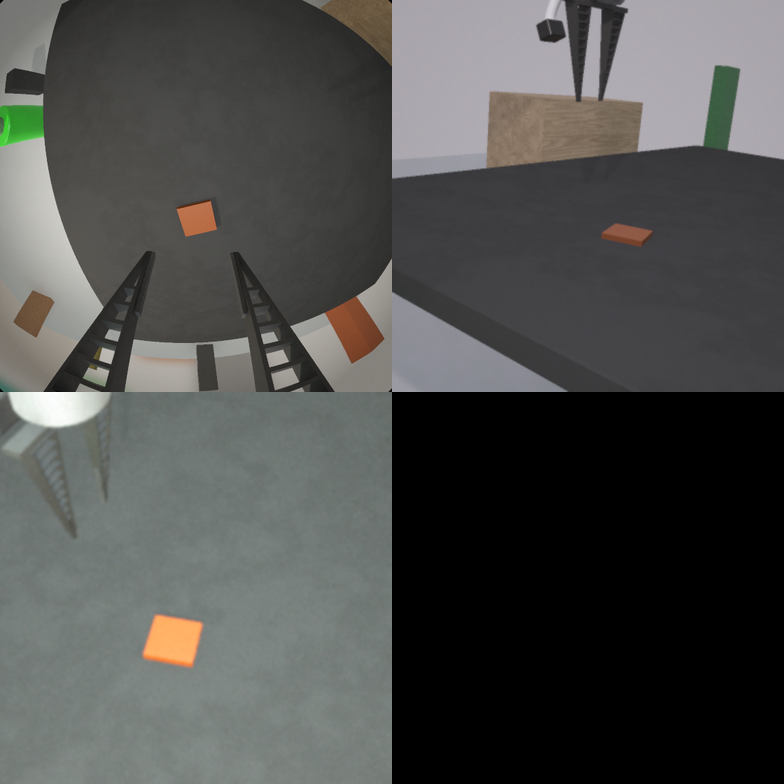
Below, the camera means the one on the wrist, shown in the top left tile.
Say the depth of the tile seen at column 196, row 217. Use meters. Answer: The depth is 0.272 meters.
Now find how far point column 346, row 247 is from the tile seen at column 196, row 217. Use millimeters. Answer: Roughly 466 millimeters.
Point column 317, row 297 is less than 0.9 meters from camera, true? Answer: yes
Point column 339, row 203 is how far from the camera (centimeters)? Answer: Around 28.9 centimeters.
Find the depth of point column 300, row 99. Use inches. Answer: Looks like 8.2 inches.
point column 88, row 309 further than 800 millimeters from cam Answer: yes
